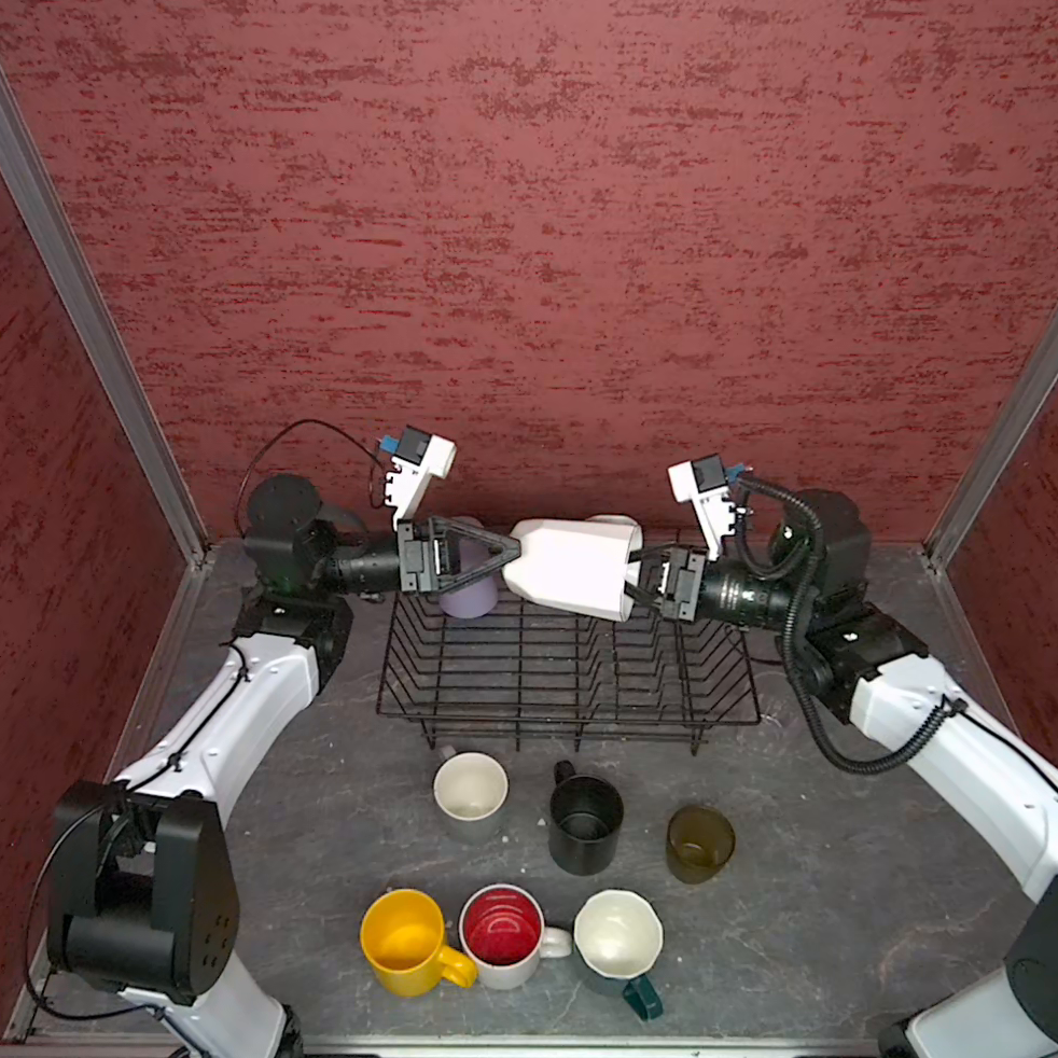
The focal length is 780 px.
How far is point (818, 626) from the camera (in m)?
0.632
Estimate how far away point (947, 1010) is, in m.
0.615
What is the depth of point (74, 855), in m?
0.458
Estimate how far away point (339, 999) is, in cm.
81.3
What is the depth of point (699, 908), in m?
0.881
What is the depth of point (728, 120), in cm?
79.9
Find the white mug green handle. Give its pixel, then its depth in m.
(620, 931), 0.826 m
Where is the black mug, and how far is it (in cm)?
(585, 812), 90.9 cm
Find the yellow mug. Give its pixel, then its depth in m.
(403, 932), 0.838 m
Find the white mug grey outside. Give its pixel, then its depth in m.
(467, 784), 0.902 m
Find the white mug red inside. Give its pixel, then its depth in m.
(504, 930), 0.852 m
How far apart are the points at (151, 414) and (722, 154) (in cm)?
80.4
